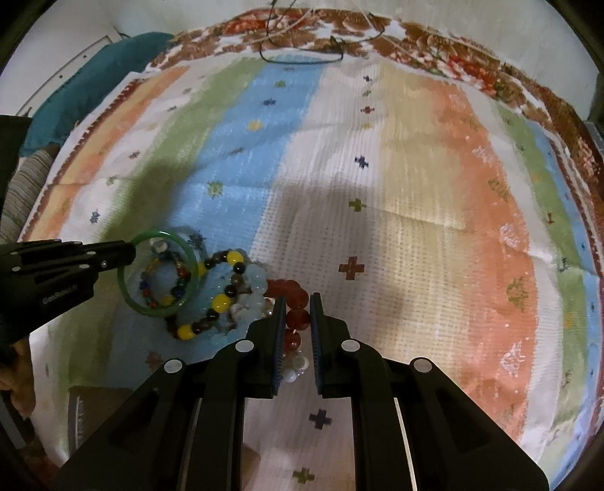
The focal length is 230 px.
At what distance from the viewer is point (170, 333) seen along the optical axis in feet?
0.534

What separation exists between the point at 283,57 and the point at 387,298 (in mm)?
499

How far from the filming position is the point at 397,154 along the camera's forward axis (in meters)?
0.230

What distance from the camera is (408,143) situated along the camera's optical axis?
0.240 m

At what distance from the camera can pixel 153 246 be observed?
19.9 centimetres

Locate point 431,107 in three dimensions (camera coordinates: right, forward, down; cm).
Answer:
(21.3, 28.5, -22.9)

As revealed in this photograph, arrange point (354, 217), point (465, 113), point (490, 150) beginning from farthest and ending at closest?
point (465, 113)
point (490, 150)
point (354, 217)

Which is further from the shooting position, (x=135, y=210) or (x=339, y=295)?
(x=135, y=210)

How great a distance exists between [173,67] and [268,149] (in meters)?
0.537

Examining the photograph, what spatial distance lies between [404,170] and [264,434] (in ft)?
0.894

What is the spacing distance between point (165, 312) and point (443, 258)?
0.786 ft

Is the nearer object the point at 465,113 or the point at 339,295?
the point at 339,295

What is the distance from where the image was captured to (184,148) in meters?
0.258

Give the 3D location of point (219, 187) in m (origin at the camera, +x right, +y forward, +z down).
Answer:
(-0.084, 0.222, -0.061)

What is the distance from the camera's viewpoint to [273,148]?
0.783 ft

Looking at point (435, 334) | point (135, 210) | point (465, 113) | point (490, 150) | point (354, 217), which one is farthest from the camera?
point (465, 113)

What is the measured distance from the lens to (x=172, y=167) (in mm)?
245

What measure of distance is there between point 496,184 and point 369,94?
0.228 metres

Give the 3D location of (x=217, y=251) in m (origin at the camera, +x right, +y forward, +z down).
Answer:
(-0.073, 0.192, 0.004)

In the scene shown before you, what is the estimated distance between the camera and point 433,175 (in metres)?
0.217

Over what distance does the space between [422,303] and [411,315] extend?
0.014 metres

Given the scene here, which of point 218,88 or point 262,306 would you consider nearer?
point 262,306

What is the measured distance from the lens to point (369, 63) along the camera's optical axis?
1.118 feet
